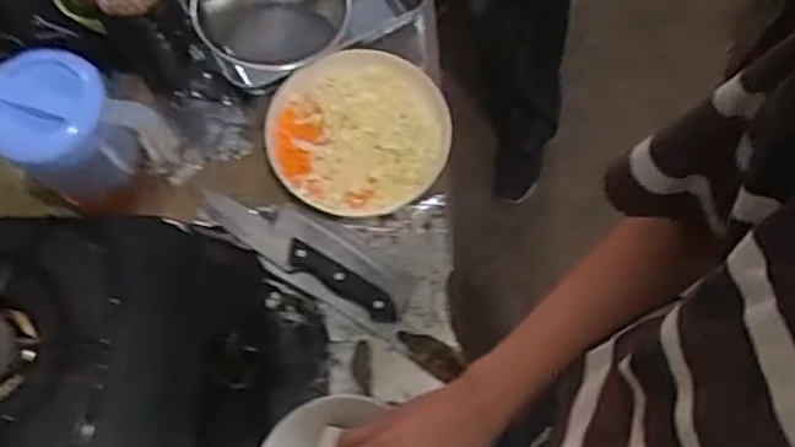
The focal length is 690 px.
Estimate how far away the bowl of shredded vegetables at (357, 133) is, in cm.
74.7
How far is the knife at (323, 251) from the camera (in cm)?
71.4
